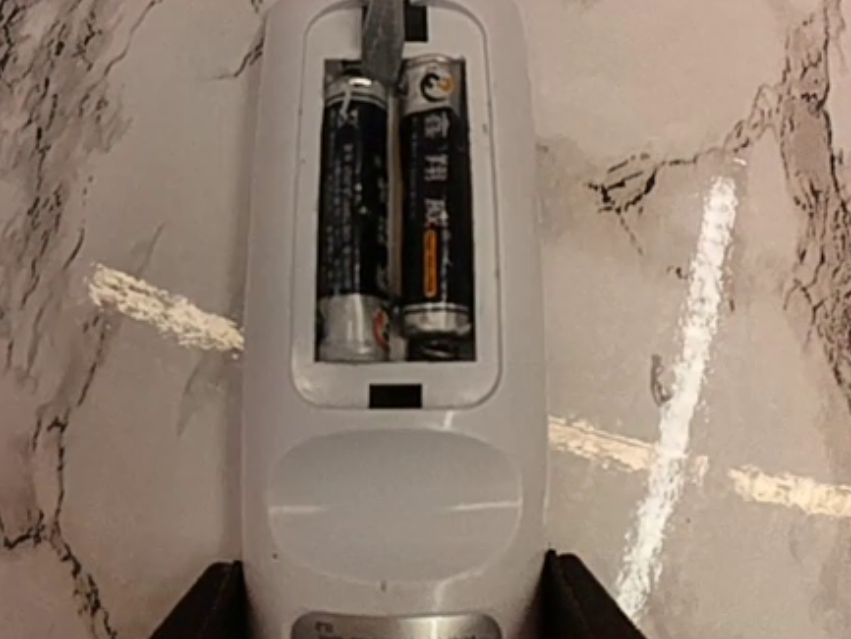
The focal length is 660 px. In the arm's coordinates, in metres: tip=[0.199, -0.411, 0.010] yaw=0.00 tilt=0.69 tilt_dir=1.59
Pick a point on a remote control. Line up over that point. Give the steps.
Remote control: pixel (394, 490)
Going straight down, the gripper lands at: (392, 592)
Error right in the image ≈ 0.001 m
Error up in the image ≈ 0.018 m
Image right, in the arm's axes = (cos(yaw), sin(yaw)) = (cos(0.00), sin(0.00)) = (1.000, 0.000)
Image up, in the arm's axes = (-sin(yaw), cos(yaw)) = (0.000, 1.000)
Move = error right * image right + error up * image up = 0.001 * (1.000, 0.000) + 0.018 * (0.000, 1.000) = (0.001, 0.018) m
New position = tip + move = (0.199, -0.411) + (0.001, 0.018) = (0.200, -0.393) m
Distance to move = sqrt(0.001^2 + 0.018^2) = 0.018 m
Lined up before moving (within 0.02 m)? 0.018 < 0.02, so yes
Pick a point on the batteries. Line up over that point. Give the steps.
Batteries: pixel (433, 205)
Going straight down, the gripper lands at: (392, 592)
Error right in the image ≈ 0.007 m
Error up in the image ≈ 0.056 m
Image right, in the arm's axes = (cos(yaw), sin(yaw)) = (cos(0.00), sin(0.00)) = (1.000, 0.000)
Image up, in the arm's axes = (-sin(yaw), cos(yaw)) = (0.000, 1.000)
Move = error right * image right + error up * image up = 0.007 * (1.000, 0.000) + 0.056 * (0.000, 1.000) = (0.007, 0.056) m
New position = tip + move = (0.199, -0.411) + (0.007, 0.056) = (0.206, -0.355) m
Distance to move = sqrt(0.007^2 + 0.056^2) = 0.056 m
Lined up before moving (within 0.02 m)? 0.056 >= 0.02, so no
